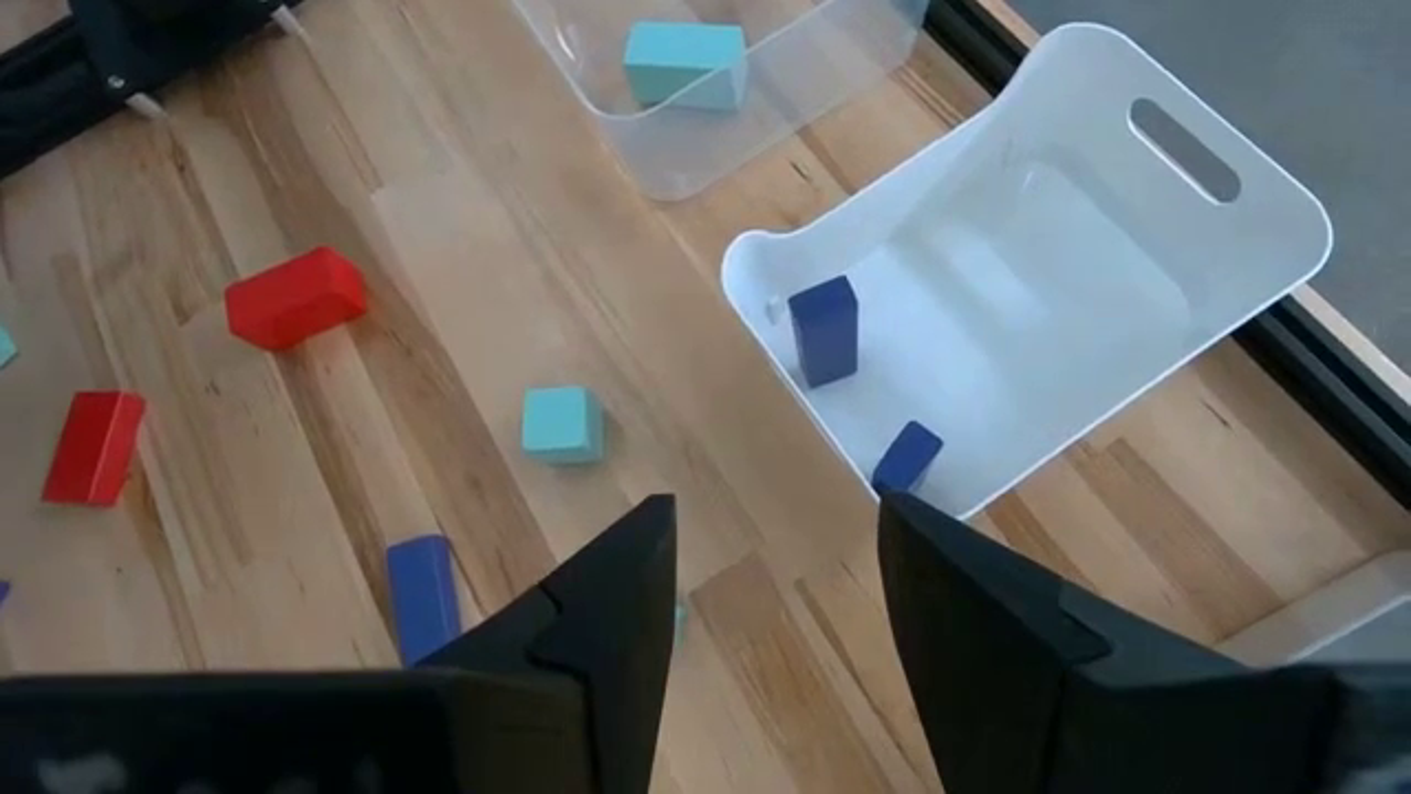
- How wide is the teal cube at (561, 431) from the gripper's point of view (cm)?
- I'd put it at 3.6 centimetres.
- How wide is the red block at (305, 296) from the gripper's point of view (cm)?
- I'd put it at 4.0 centimetres.
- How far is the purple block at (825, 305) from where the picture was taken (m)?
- It's about 0.274 metres away.
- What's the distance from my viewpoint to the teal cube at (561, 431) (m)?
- I'd say 0.328 metres.
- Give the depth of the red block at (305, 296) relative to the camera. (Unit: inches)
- It's roughly 14.6 inches from the lens.
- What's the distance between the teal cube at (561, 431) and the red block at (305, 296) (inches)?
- My estimate is 6.5 inches.
